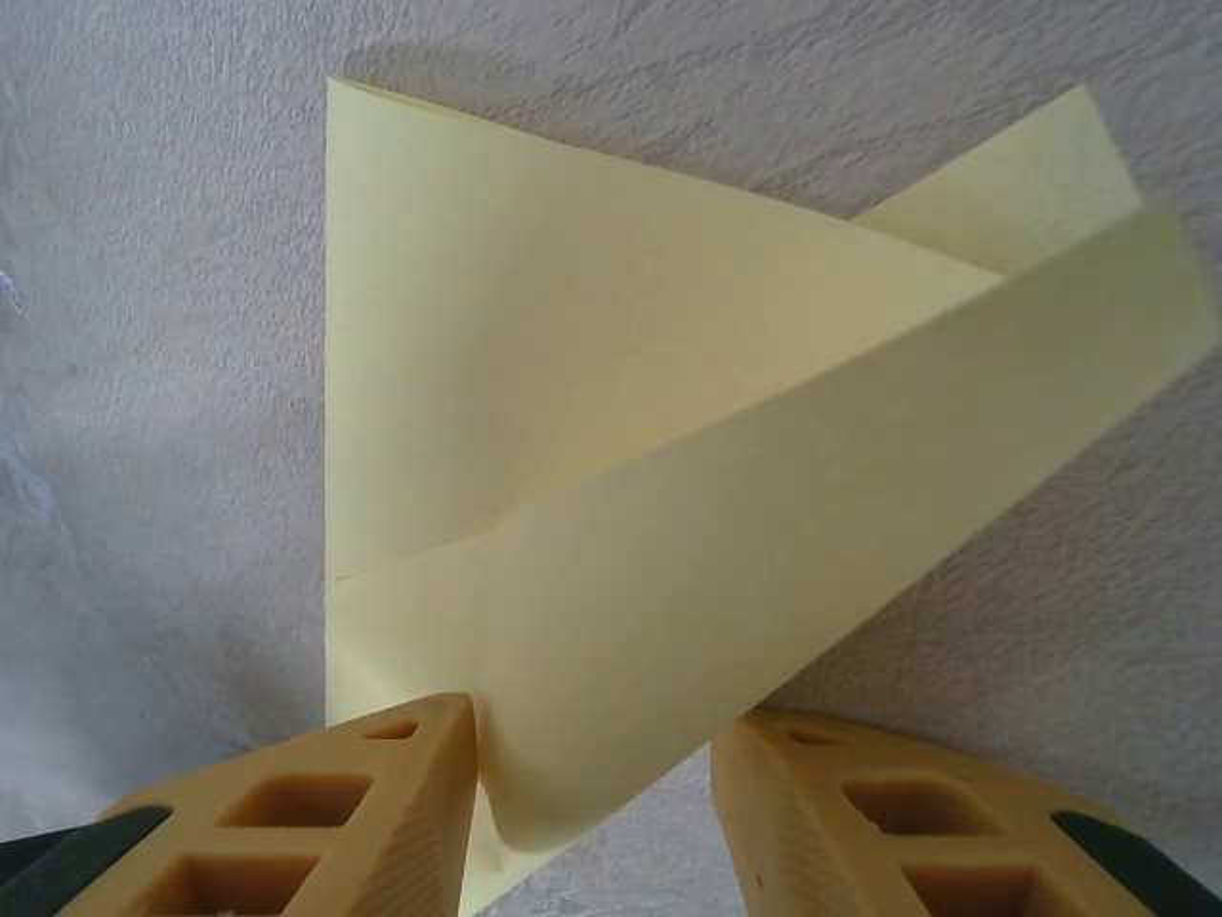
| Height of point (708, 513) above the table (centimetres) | 0.0 |
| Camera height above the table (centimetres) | 6.6 |
